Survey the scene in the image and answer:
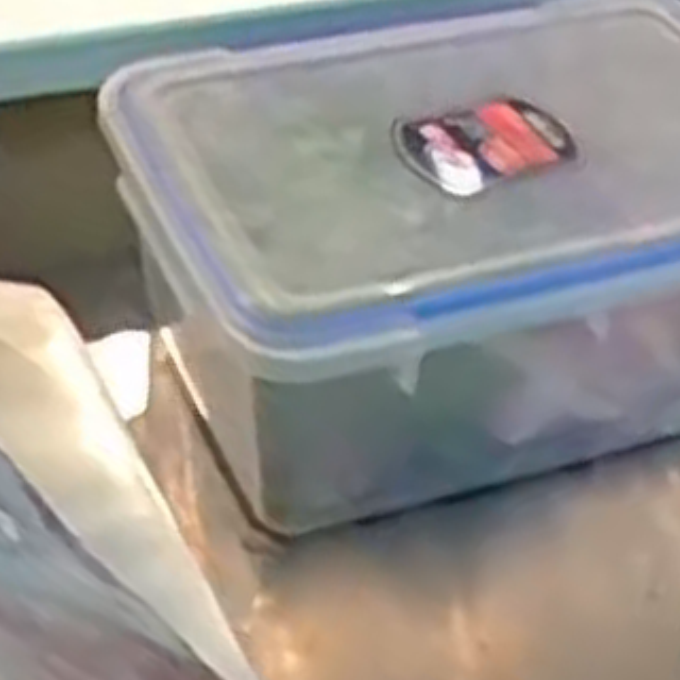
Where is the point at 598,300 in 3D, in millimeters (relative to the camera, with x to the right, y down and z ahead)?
(105, -16, 671)

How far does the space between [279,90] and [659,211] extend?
177 millimetres

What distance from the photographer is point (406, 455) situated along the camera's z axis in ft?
2.262

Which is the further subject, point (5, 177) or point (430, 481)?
point (5, 177)

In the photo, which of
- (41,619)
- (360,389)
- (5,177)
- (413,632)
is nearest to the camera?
(41,619)

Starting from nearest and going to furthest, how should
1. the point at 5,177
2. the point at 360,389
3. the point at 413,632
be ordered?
1. the point at 360,389
2. the point at 413,632
3. the point at 5,177

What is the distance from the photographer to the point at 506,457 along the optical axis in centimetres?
74.6

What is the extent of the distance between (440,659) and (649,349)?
169 millimetres

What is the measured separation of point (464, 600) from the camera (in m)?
0.749

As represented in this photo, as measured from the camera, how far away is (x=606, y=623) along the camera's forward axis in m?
0.774

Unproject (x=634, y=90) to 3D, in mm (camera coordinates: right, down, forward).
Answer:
(137, -116, 770)

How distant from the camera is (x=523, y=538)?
762 millimetres

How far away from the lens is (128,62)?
2.509ft

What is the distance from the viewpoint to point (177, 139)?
709 mm

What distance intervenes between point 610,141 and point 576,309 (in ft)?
0.346

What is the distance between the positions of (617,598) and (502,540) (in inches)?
2.60

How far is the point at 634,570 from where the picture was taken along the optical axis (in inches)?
30.61

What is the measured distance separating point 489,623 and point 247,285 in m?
0.207

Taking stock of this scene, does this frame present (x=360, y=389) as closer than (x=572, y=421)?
Yes

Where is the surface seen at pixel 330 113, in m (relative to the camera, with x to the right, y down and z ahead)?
(-0.004, -0.099, 0.734)

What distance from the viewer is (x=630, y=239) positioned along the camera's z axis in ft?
2.251

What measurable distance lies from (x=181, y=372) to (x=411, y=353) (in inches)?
6.31

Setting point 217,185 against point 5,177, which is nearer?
point 217,185
